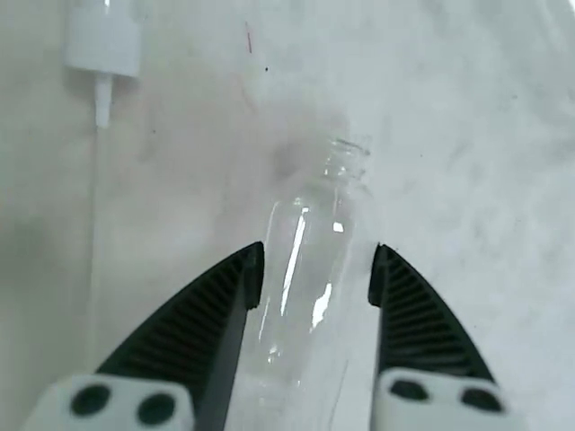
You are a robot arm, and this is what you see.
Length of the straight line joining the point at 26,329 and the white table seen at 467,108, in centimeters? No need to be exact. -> 20 centimeters
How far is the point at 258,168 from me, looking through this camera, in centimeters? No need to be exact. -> 15 centimeters
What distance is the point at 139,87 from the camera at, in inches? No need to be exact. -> 6 inches
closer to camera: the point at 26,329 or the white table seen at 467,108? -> The white table seen at 467,108
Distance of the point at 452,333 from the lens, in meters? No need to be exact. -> 0.09 meters
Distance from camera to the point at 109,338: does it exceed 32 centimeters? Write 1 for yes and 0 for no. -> 0
